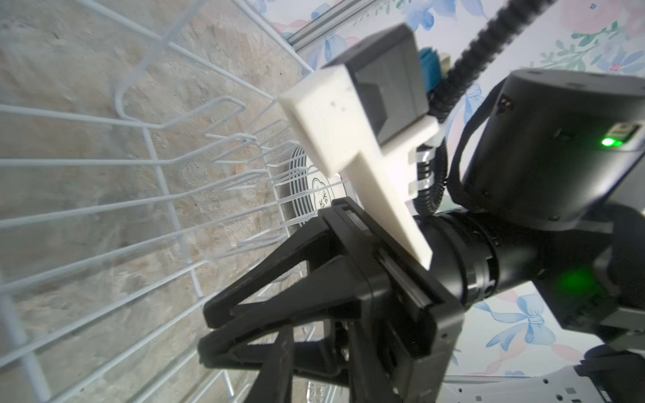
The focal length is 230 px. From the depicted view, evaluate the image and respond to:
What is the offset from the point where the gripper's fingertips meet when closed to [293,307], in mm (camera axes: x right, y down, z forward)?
(-9, -11, 1)

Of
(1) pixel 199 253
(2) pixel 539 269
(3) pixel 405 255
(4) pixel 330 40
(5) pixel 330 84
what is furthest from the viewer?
(4) pixel 330 40

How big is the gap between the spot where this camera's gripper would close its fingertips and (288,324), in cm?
1.3

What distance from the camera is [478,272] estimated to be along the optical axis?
0.121 m

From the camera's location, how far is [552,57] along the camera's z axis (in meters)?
0.471

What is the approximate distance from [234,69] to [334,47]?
0.393 meters

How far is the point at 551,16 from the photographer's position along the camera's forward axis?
45.9 cm

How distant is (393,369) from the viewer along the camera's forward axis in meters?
0.100

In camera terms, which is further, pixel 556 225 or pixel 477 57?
pixel 556 225

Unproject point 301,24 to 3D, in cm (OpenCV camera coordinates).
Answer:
(-4.2, -43.8, 57.9)

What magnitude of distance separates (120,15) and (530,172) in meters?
0.311

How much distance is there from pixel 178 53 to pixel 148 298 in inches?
9.01

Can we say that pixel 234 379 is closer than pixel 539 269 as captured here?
No

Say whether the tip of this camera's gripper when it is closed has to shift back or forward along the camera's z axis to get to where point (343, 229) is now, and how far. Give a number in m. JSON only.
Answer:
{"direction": "forward", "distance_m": 0.030}

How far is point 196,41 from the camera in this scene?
0.269 meters

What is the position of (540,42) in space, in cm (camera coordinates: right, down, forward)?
(46.5, -32.0, 47.2)

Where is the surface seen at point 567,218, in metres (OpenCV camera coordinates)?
(0.115, 0.005, 0.103)

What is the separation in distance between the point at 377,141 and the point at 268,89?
0.383 m

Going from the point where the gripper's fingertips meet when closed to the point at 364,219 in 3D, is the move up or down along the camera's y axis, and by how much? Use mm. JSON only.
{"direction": "up", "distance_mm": 44}

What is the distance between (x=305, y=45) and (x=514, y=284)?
0.679 m

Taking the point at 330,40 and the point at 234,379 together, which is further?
the point at 330,40

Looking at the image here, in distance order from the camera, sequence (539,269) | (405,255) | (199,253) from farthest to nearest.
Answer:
(199,253)
(539,269)
(405,255)

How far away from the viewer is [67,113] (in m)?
0.146

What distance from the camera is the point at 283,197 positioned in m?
0.359

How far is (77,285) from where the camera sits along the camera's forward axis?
13.1cm

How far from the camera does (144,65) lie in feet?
0.661

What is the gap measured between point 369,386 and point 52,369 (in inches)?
6.37
